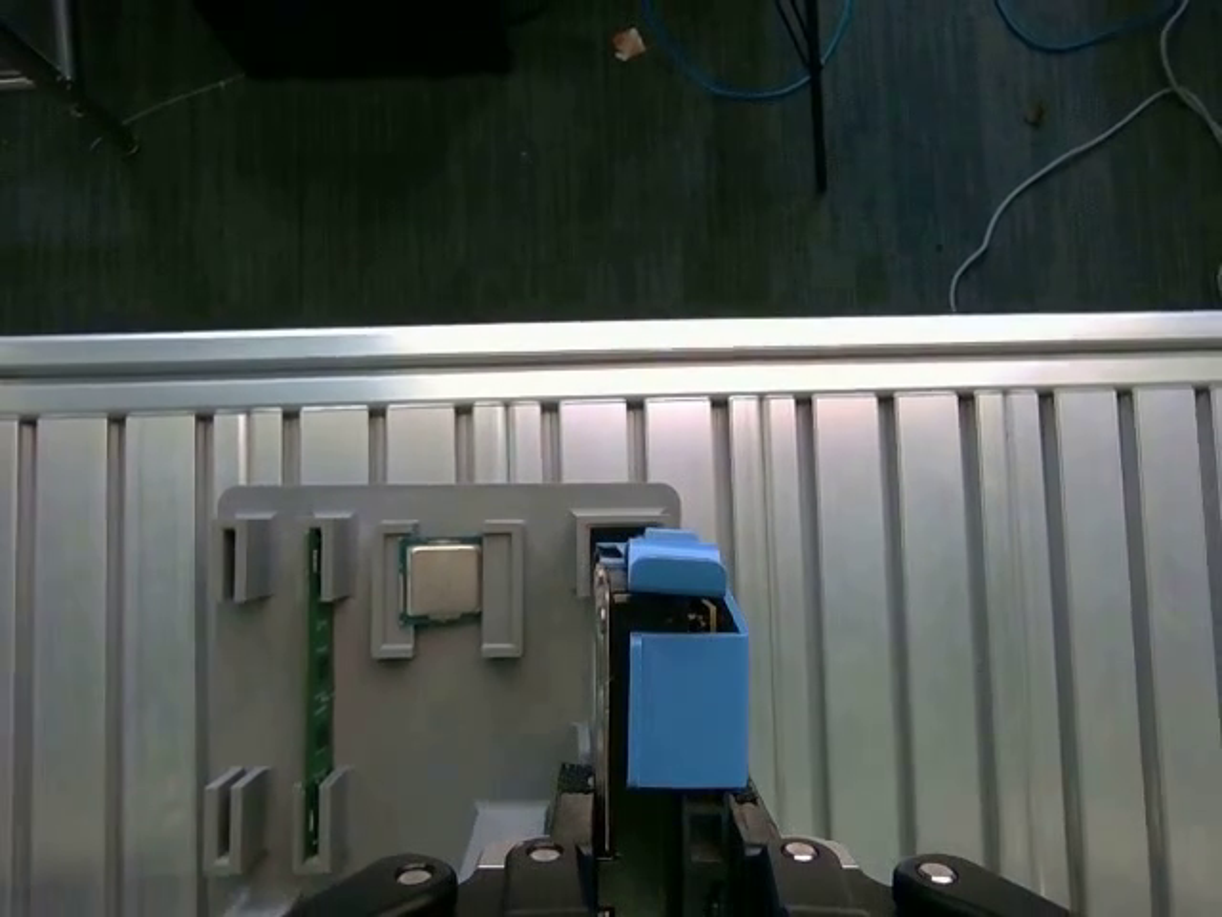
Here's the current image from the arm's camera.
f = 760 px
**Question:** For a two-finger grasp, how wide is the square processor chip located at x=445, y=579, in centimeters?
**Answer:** 3.3 centimeters

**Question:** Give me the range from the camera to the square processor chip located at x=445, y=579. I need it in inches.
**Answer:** 12.7 inches

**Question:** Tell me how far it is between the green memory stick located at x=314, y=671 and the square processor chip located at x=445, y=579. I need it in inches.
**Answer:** 2.5 inches

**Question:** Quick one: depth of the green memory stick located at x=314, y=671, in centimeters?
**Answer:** 30.7 centimeters

